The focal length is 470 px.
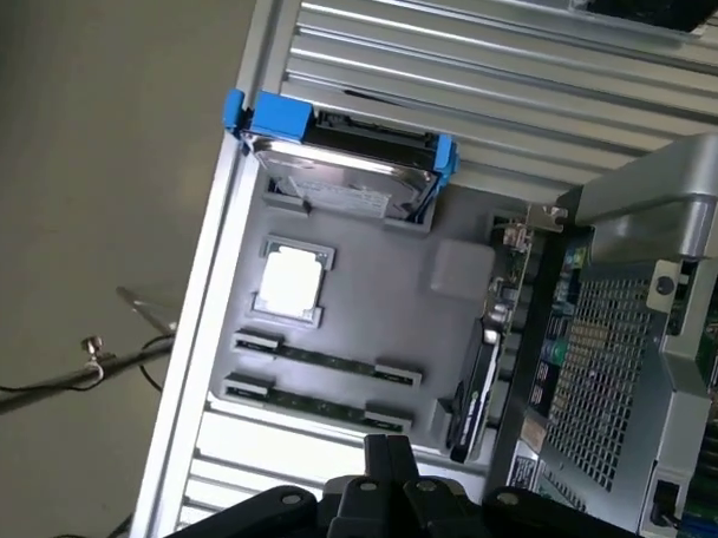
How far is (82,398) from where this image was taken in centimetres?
121.6

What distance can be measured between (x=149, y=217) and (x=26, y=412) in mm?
623

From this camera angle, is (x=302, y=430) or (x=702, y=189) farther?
(x=302, y=430)

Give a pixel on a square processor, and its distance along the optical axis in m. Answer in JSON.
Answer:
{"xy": [289, 281], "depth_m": 0.355}

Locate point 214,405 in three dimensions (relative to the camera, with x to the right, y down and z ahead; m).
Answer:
(-0.119, 0.112, 0.377)

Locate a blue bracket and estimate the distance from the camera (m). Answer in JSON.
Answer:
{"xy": [281, 117], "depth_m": 0.220}

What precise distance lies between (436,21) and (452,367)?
283 millimetres

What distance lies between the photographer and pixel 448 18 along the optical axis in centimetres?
38.7

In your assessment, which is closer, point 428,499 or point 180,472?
point 428,499

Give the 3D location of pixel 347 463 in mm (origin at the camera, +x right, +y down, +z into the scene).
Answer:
(-9, 157, 372)

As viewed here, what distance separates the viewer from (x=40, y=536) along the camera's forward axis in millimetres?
1203

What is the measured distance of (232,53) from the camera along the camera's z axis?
49.96 inches

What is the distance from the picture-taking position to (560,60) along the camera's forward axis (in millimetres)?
382

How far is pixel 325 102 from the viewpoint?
383mm

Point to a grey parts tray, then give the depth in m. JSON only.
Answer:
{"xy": [376, 283], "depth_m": 0.368}

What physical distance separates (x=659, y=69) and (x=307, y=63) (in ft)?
0.938

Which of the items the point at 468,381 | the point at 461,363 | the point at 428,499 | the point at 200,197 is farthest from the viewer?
the point at 200,197

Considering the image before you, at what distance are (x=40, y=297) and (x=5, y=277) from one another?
120mm

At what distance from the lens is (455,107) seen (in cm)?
38.2

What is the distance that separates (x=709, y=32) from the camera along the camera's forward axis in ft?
1.244
